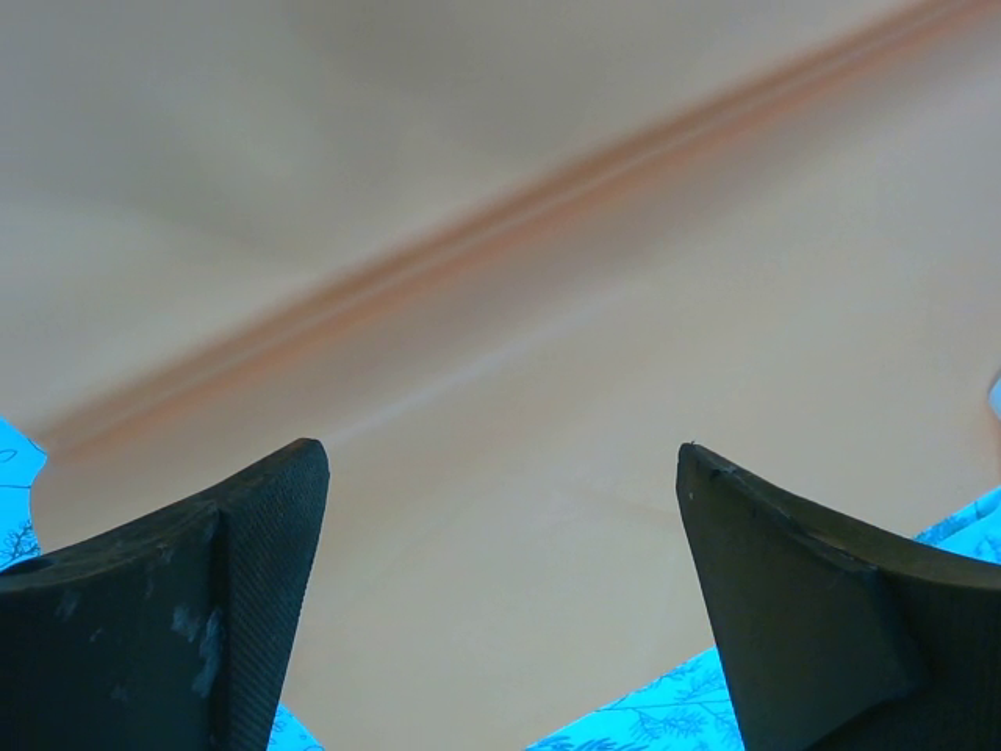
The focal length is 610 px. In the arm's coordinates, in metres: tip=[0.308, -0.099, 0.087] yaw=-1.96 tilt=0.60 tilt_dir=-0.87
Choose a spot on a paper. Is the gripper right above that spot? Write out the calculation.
Paper: pixel (22, 460)
Spot straight below the gripper: (437, 359)
Gap right in the image ~ -0.136 m
Gap up in the image ~ -0.022 m
Image right, in the arm's axes = (cos(yaw), sin(yaw)) = (cos(-1.96), sin(-1.96)) = (-0.379, -0.925)
Image up, in the arm's axes = (-sin(yaw), cos(yaw)) = (0.925, -0.379)
Move = gap right * image right + gap up * image up = -0.136 * (-0.379, -0.925) + (-0.022) * (0.925, -0.379) = (0.031, 0.134) m
Target = tip + move = (0.308, -0.099) + (0.031, 0.134) = (0.339, 0.035) m
Distance to move = sqrt(0.031**2 + 0.134**2) = 0.138 m
Lined up (within 0.02 m)? 0.138 >= 0.02, so no
